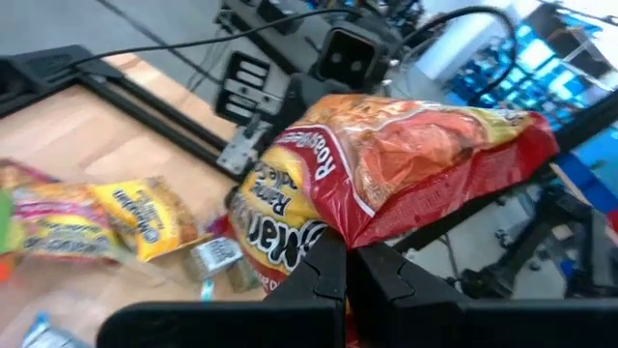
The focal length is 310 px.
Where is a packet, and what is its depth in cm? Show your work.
Location: (151, 217)
Edge pixels: (120, 233), (172, 192)
Span in pixels = sqrt((172 - 120)**2 + (233 - 192)**2) = 66 px
Real span ~ 9.3 cm
Distance = focal length * real span / span in pixels = 310 * 9.3 / 66 = 43.7 cm
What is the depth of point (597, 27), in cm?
399.9
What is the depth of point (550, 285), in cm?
350.5
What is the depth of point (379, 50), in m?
0.263
